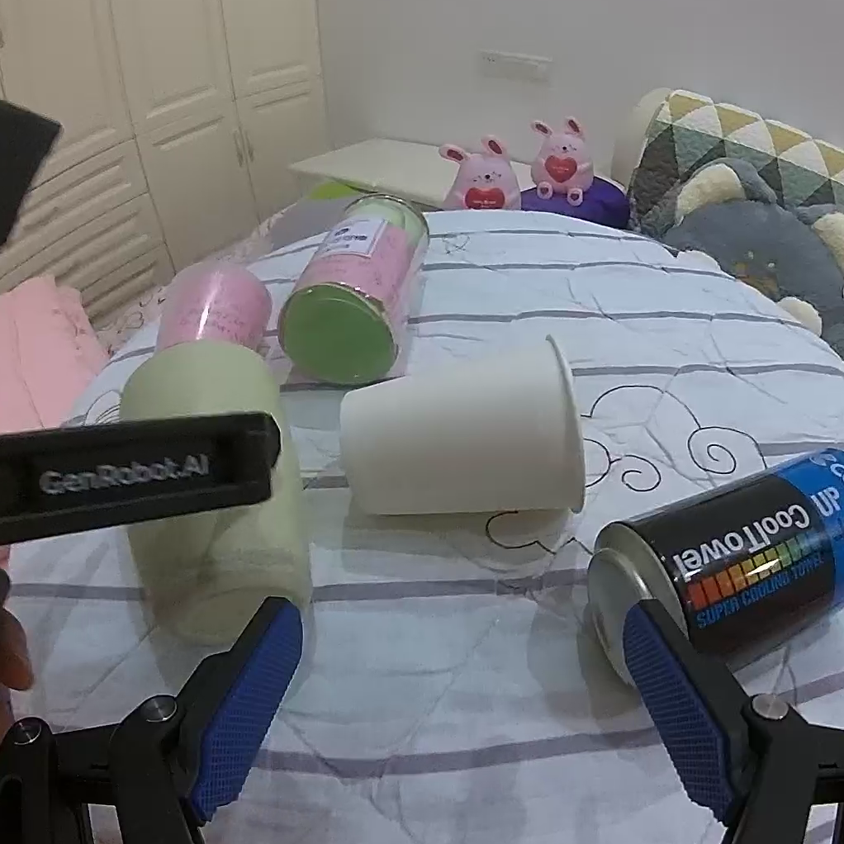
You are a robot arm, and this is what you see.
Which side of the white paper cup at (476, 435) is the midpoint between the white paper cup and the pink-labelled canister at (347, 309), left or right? left
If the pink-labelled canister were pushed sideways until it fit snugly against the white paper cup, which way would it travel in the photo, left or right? right
